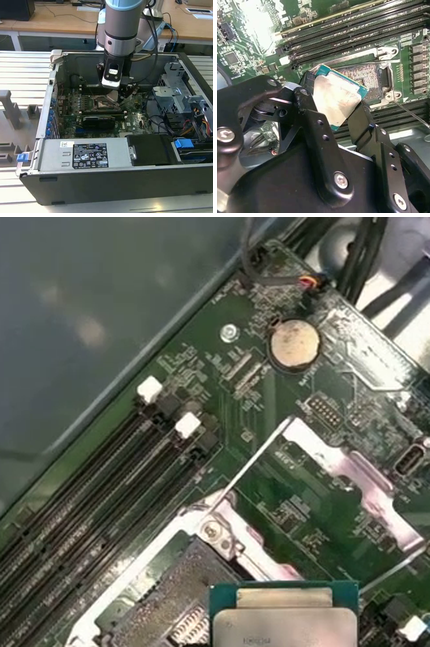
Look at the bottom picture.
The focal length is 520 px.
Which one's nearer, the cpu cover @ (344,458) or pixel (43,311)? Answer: The closer one is pixel (43,311).
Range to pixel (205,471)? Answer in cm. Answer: Roughly 21.4cm from the viewpoint.
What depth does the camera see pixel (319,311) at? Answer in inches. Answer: About 8.6in.
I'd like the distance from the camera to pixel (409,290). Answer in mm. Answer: Depth: 231mm.
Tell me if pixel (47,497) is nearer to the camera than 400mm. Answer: Yes
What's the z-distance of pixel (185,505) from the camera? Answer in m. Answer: Its depth is about 0.211m.
